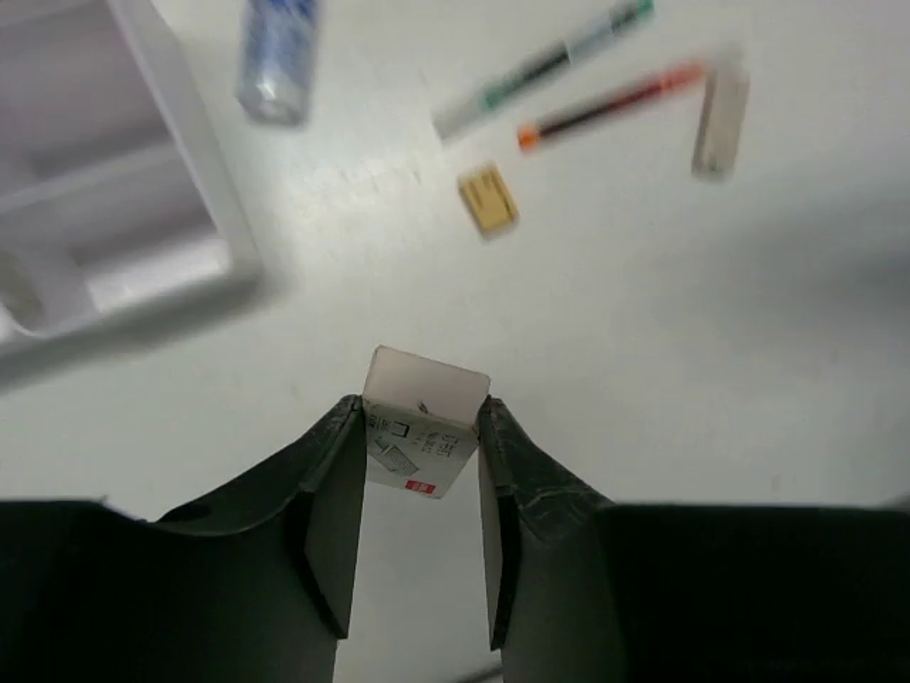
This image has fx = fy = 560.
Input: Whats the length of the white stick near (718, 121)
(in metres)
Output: About 0.068 m.
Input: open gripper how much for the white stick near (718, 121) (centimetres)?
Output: My estimate is 2.3 cm.
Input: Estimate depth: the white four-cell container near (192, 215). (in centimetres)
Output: It's roughly 30.0 cm from the lens.
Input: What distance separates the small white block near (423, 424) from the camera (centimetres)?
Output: I'd estimate 13.7 cm.
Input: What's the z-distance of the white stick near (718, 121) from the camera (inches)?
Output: Roughly 12.7 in from the viewpoint.
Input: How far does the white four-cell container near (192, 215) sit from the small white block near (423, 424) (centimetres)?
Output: Approximately 22.7 cm.
